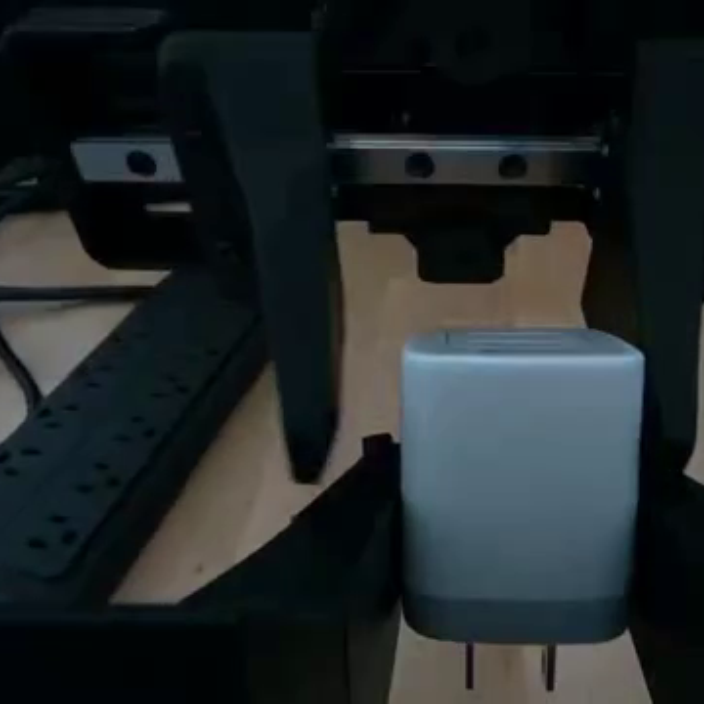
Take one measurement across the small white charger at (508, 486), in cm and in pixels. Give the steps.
True span ≈ 3.1 cm
Opposite edges: (401, 486), (638, 486)
Apparent span = 638 - 401 = 237 px
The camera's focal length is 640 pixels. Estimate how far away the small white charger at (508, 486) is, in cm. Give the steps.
Depth = focal length × true span / apparent span = 640 × 3.1 / 237 = 8.4 cm
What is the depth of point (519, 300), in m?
0.414
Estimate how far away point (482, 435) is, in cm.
8.2
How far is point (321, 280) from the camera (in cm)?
10.8
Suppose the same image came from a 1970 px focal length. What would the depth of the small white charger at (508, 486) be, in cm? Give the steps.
Depth = focal length × true span / apparent span = 1970 × 3.1 / 237 = 25.8 cm
